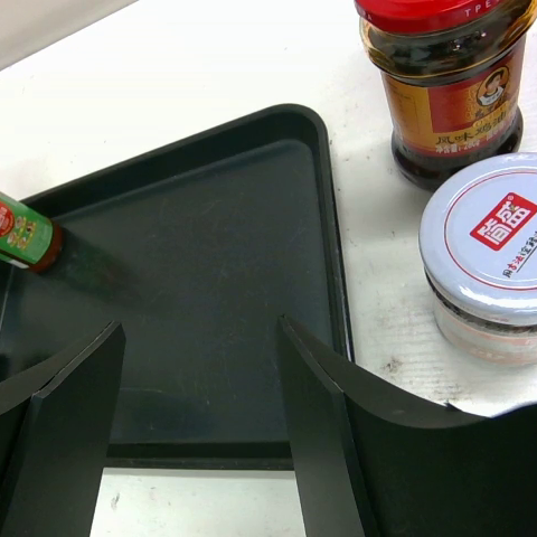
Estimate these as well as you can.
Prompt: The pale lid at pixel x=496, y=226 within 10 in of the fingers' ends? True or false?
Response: true

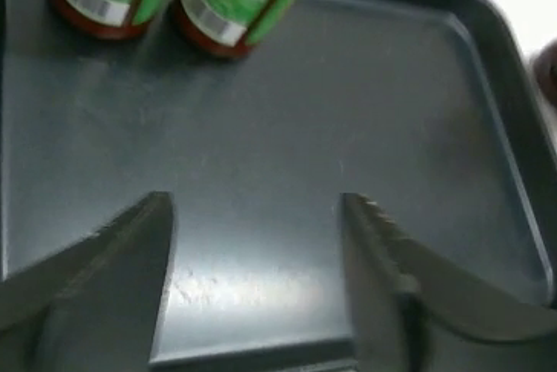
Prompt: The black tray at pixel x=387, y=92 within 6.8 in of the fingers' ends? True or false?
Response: false

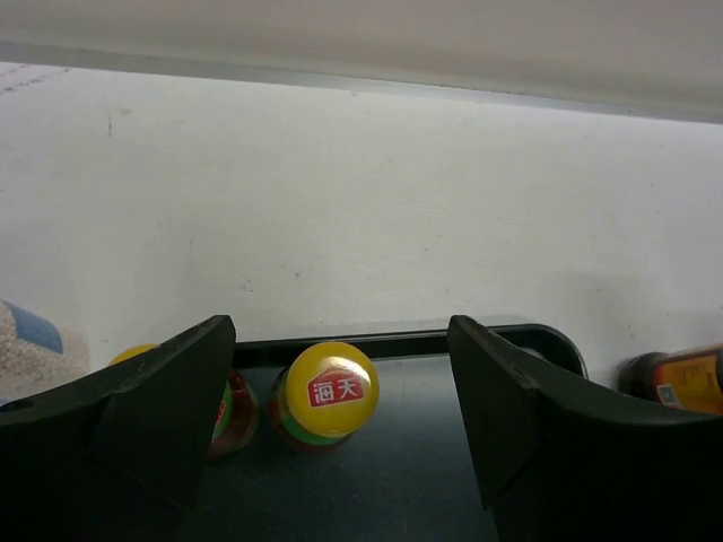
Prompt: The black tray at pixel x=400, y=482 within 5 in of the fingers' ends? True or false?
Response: false

